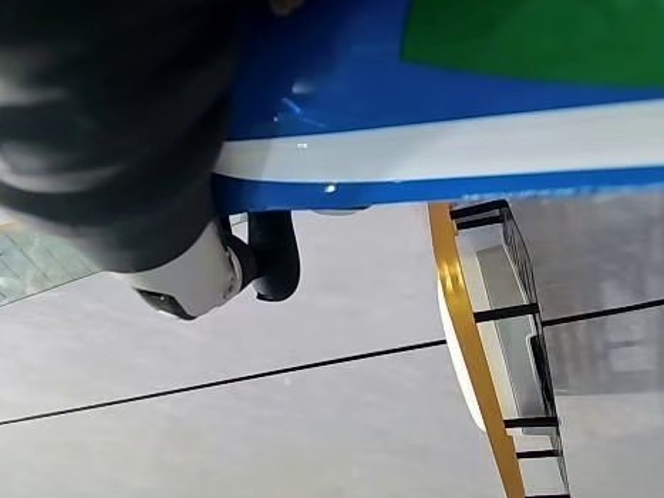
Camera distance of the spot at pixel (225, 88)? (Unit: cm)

8.0 centimeters

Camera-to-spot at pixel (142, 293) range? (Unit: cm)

10.2 centimeters

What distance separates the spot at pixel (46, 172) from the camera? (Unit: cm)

6.4 centimeters

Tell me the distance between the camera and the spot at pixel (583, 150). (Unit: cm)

7.3 centimeters

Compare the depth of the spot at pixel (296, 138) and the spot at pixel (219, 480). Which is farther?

the spot at pixel (219, 480)

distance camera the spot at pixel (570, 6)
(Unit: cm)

6.9 centimeters

